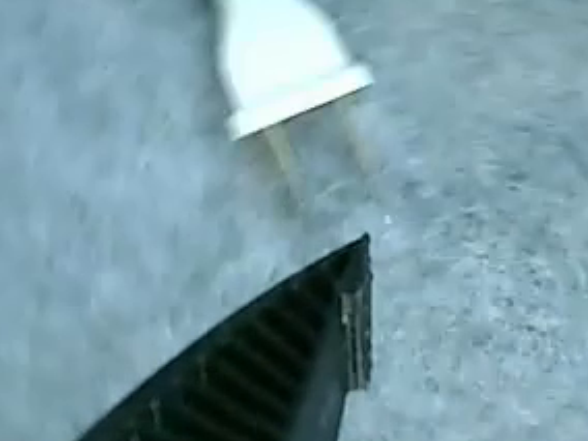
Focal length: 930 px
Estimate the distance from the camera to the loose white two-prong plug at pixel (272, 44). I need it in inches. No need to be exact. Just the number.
6
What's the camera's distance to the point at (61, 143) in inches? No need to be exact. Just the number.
7
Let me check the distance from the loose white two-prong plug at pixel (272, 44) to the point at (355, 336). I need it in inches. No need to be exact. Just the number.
2
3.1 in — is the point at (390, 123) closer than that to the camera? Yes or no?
No.
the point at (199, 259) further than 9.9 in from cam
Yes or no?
No.
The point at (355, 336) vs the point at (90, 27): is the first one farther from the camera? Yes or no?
No.
